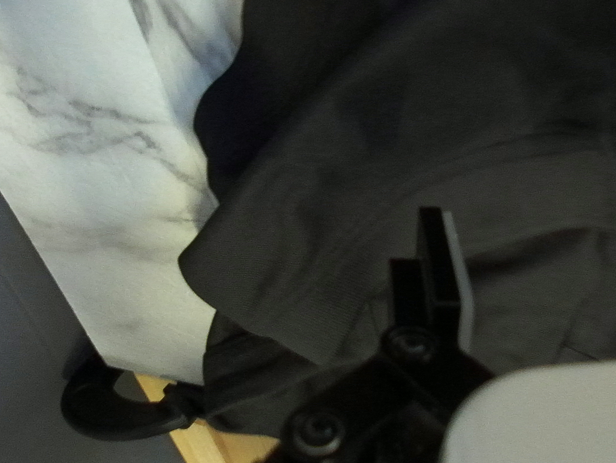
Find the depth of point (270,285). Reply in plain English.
About 21.9 cm from the camera.
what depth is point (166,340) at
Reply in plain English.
Roughly 39.1 cm from the viewpoint.
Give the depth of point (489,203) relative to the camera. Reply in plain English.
Roughly 19.7 cm.
